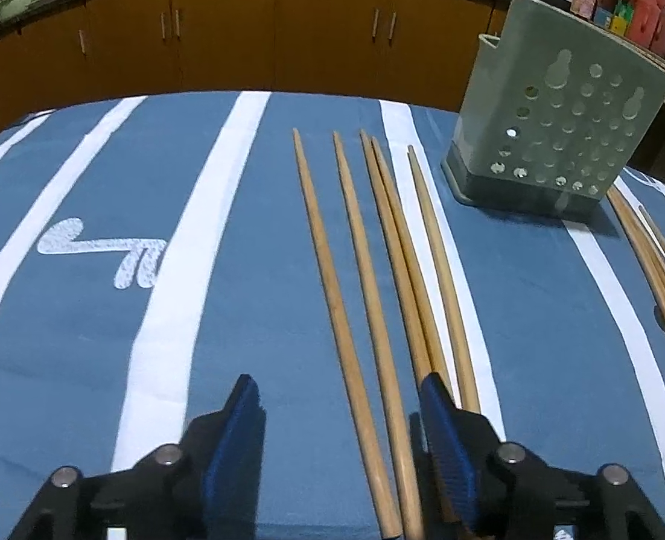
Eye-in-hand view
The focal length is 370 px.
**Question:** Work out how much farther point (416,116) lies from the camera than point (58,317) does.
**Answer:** 17.1 centimetres

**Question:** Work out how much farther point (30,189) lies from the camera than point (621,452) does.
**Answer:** 8.9 centimetres

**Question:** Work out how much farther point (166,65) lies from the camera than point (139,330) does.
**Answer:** 101.5 centimetres

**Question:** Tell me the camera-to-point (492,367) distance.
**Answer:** 15.5 centimetres

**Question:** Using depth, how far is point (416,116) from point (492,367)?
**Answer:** 25.0 centimetres

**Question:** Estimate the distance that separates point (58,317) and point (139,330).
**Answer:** 5.1 centimetres

